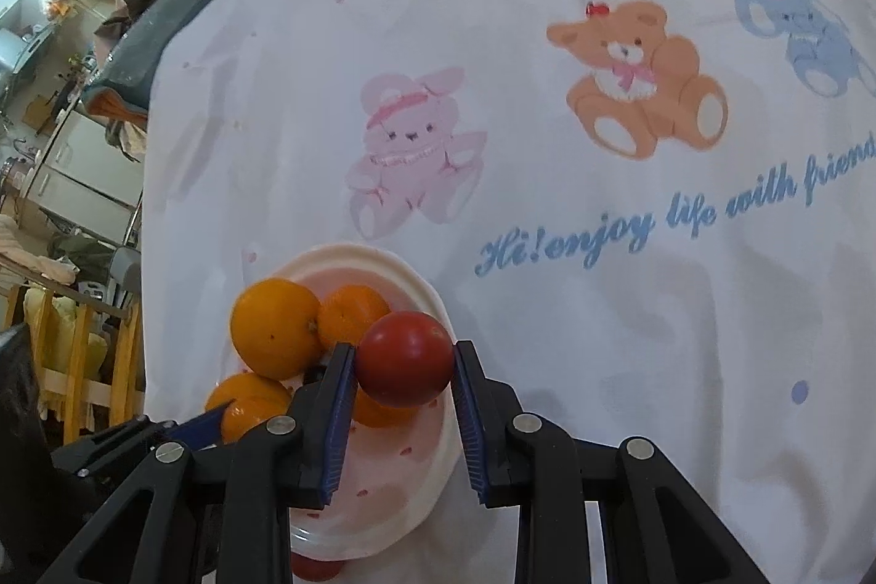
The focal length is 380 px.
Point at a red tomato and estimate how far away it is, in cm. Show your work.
Position in the image: (403, 365)
Opposite edges: (355, 360), (453, 360)
Size in pixels = 453 - 355 = 98 px
Physical size ≈ 2.9 cm
Distance = focal length · physical size / size in pixels = 380 · 2.9 / 98 = 11.2 cm
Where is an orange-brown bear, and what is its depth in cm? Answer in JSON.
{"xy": [646, 90], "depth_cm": 17.4}
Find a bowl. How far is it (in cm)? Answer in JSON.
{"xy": [396, 471], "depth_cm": 18.7}
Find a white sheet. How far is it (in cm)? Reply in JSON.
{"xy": [632, 343], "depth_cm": 14.4}
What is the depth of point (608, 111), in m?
0.185
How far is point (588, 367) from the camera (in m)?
0.151
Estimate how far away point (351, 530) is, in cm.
16.9
